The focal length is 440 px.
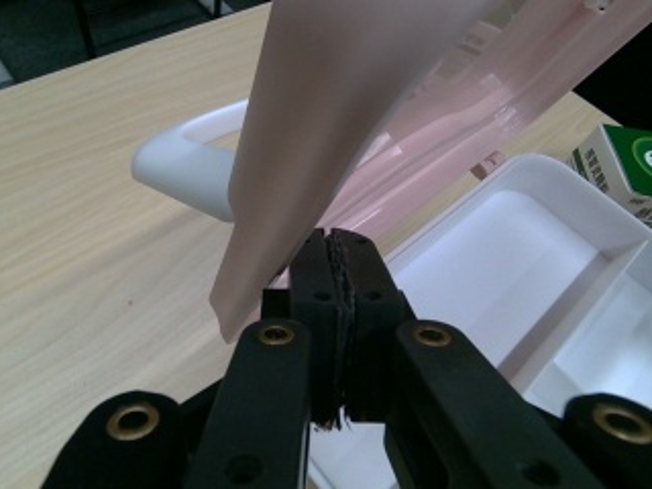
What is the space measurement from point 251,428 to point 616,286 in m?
0.26

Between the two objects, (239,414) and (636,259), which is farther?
(636,259)

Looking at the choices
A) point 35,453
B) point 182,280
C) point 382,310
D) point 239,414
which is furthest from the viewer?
point 182,280

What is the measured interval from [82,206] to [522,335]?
31.5 centimetres

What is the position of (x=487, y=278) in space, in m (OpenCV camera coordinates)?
(0.085, 0.018, 0.241)

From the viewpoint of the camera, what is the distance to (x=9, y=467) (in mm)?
235

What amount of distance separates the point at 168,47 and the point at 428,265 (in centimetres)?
37.6

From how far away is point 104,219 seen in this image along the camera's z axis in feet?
1.08

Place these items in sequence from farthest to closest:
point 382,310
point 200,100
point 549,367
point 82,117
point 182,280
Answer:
point 200,100 > point 82,117 > point 182,280 > point 549,367 > point 382,310

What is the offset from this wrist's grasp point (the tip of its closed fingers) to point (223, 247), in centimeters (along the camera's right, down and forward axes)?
(-8.0, -0.5, 22.4)

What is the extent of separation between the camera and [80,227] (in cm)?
32.2

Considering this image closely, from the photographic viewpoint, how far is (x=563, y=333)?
0.741ft

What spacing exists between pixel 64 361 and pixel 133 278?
0.07 m

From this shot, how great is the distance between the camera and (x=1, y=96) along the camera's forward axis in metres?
0.37

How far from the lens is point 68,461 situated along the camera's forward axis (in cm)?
4.9

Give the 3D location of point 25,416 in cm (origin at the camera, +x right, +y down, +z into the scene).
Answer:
(-18.1, 10.4, 25.0)

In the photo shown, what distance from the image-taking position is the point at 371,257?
105 mm

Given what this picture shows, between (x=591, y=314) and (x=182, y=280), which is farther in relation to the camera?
(x=182, y=280)

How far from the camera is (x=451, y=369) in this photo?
0.218ft

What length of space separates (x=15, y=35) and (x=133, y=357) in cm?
153.3

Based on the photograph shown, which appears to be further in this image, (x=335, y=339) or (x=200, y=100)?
(x=200, y=100)

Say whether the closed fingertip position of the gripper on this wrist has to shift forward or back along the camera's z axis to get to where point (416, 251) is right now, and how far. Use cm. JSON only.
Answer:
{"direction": "forward", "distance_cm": 11.6}

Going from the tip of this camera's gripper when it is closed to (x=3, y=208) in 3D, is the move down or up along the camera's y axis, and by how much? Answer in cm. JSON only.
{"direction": "up", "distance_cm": 3.5}

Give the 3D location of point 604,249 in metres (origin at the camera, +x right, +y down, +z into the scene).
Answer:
(0.156, 0.003, 0.262)

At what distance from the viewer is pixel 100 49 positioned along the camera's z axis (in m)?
1.35

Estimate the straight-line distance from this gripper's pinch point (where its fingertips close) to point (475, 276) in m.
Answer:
0.15

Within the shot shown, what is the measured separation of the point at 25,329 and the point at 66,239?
0.07 m
